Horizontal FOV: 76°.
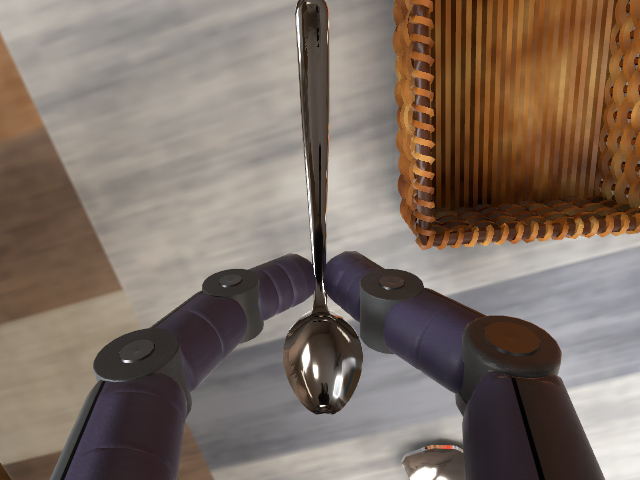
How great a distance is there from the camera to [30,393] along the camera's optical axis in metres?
0.259

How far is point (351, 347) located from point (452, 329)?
62 mm

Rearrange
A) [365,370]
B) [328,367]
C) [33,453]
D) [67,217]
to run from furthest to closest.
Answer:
1. [33,453]
2. [365,370]
3. [67,217]
4. [328,367]

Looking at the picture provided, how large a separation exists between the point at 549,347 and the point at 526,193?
0.490 ft

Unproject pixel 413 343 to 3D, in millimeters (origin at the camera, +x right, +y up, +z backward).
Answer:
(22, -25, -98)

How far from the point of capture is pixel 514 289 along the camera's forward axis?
23.3 centimetres

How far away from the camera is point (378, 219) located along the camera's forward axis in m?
0.222

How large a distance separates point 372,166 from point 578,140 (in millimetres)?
102

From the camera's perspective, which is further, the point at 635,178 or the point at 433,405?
the point at 433,405

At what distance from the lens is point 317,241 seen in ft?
0.420

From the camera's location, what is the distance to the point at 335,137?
209 millimetres

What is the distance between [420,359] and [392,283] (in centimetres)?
2.2

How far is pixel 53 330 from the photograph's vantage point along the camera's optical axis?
0.246m

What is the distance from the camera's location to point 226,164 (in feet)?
0.703

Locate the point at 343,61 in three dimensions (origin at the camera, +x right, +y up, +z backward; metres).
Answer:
(0.011, 0.086, -0.199)

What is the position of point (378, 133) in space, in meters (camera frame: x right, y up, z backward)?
(0.030, 0.054, -0.208)

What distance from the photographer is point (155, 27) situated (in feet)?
0.641

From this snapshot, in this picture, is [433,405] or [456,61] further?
[433,405]

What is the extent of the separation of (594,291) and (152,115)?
0.848 ft

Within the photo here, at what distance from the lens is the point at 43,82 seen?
0.204m

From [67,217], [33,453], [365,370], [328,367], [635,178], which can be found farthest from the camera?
[33,453]

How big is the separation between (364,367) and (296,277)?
145 millimetres

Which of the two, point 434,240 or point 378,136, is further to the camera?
point 378,136
